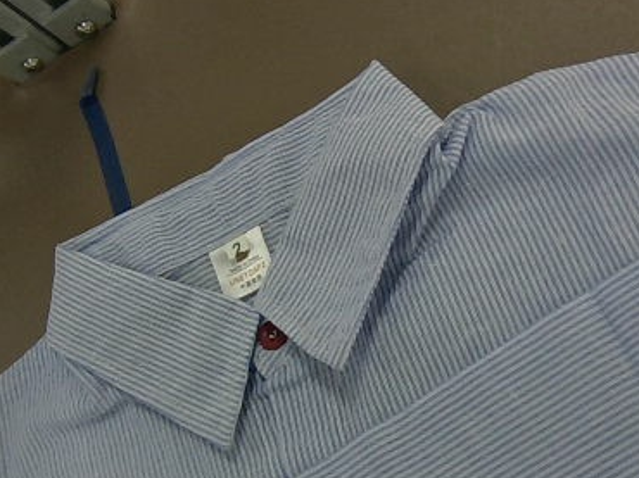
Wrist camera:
Pixel (629, 289) sits 26 centimeters from the camera.
As the crow flies, pixel (551, 42) to pixel (320, 461) is 18 centimeters.
The straight-line distance between pixel (423, 447) and pixel (125, 145) is 20 centimeters.
The distance from the camera to pixel (320, 461) is 28 centimeters.
The camera is separated from pixel (339, 364) by 28 centimeters.
The image puts pixel (551, 42) at a depth of 30 centimeters.
